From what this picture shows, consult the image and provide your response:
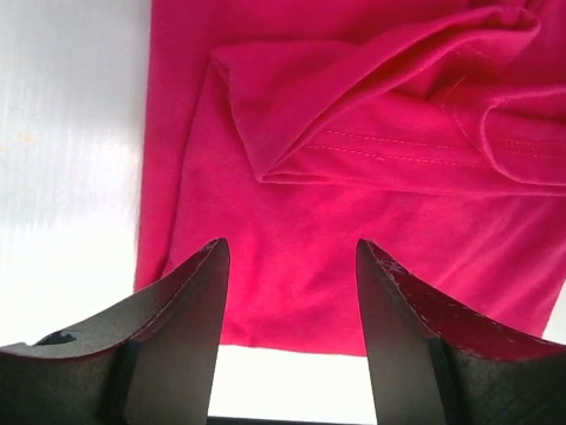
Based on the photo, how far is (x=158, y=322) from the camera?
0.08 m

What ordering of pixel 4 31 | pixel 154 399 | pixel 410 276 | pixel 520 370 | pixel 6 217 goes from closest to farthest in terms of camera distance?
pixel 520 370
pixel 154 399
pixel 410 276
pixel 4 31
pixel 6 217

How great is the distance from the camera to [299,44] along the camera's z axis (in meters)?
0.16

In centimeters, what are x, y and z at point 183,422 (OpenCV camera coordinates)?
(-2.0, 4.2, 9.5)

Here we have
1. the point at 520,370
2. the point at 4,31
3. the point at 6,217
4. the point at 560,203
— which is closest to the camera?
the point at 520,370

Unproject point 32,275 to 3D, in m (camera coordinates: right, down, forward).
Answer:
(-0.109, 0.027, 0.204)

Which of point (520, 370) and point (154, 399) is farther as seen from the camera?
point (154, 399)

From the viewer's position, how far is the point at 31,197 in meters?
0.19

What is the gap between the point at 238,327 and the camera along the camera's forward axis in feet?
0.75

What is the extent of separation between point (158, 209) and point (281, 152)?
0.07 meters

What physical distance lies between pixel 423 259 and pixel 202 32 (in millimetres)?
139

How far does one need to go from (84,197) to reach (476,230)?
0.17 m

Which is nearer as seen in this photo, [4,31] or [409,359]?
[409,359]

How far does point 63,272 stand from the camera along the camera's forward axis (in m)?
0.21

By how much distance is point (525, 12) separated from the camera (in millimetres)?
159

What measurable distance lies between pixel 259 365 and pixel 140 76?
16.7 centimetres

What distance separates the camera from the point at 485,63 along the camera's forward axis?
0.17 meters

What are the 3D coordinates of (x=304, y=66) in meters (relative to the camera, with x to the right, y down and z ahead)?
(0.008, -0.052, 0.163)

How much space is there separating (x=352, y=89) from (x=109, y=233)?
120mm

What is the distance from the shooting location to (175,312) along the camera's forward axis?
0.09 metres

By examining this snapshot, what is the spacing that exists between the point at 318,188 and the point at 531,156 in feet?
0.30

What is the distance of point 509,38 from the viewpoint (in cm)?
15.5

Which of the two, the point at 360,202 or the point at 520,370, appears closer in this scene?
the point at 520,370
